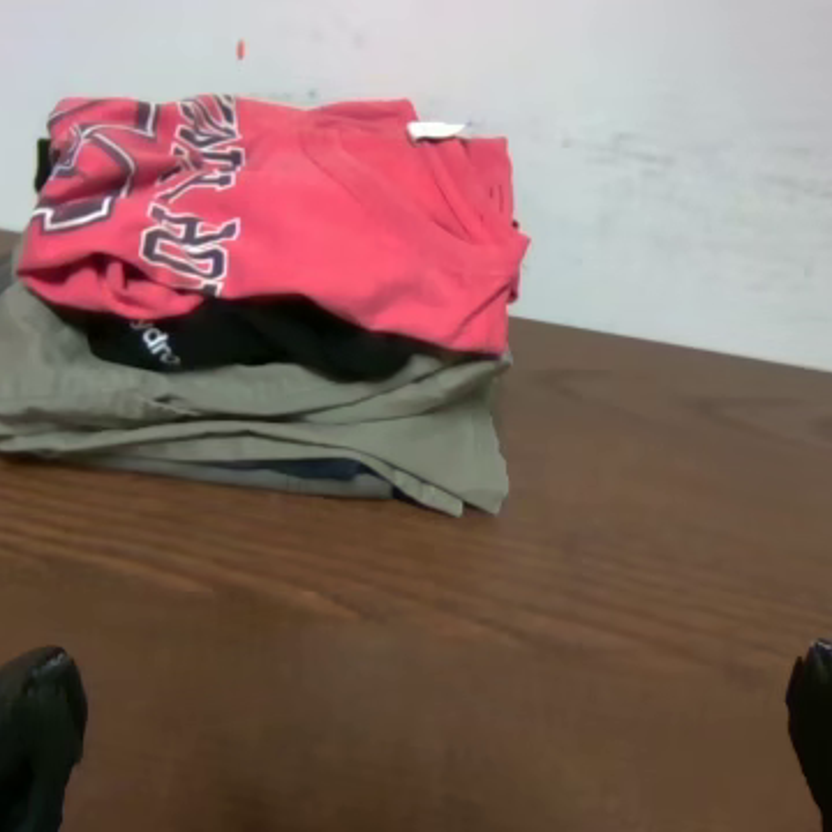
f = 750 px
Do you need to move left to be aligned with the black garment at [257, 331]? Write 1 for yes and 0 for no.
1
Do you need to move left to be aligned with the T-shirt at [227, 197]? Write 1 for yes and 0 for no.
1
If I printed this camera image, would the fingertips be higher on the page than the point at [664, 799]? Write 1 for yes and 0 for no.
1
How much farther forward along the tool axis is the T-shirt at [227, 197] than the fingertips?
Approx. 30 centimeters
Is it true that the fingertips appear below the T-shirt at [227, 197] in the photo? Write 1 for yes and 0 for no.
1
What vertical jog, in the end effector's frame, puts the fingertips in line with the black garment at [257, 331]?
5 centimeters down
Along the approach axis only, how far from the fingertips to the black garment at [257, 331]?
Approx. 28 centimeters
